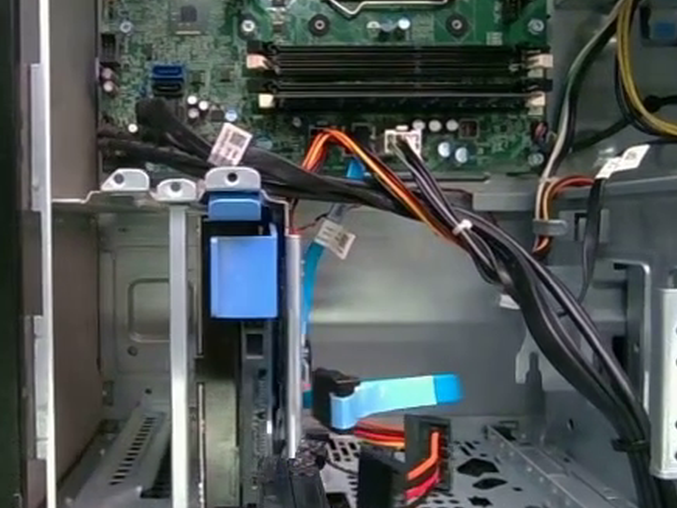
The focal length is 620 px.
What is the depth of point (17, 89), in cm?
18.0
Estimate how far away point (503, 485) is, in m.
0.29
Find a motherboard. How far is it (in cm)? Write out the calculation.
Position in the image: (288, 0)
Edges: (101, 19), (545, 19)
Span in the image = 545 − 101 = 444 px
Actual span ≈ 24.3 cm
Depth = focal length × actual span / span in the image = 620 × 24.3 / 444 = 33.9 cm
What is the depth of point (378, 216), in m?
0.35
